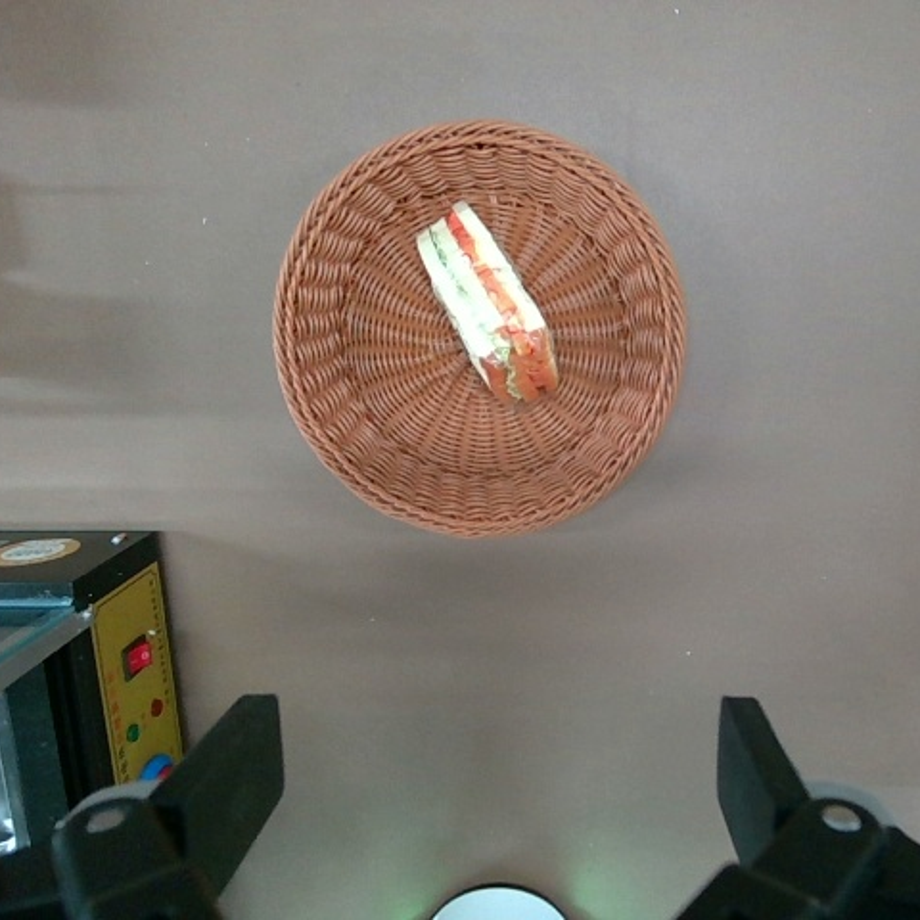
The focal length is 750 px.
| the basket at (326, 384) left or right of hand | left |
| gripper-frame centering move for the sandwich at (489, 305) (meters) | left 0.031, then up 0.103 |
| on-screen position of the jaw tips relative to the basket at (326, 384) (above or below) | below |
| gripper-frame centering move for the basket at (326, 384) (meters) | left 0.161, then up 0.050 |
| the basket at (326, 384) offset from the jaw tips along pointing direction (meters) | 0.408 |
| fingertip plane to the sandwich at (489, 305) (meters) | 0.331 |
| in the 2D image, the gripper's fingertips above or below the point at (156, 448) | below |
